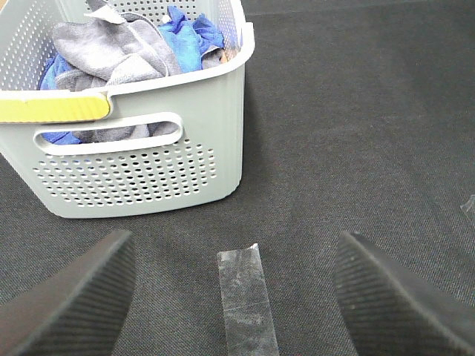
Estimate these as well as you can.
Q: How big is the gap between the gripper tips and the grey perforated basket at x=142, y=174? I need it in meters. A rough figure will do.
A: Distance is 0.26 meters.
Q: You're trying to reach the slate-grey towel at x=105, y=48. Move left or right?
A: I'm going with left.
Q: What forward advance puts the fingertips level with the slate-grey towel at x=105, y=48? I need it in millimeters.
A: 363 millimeters in the pointing direction.
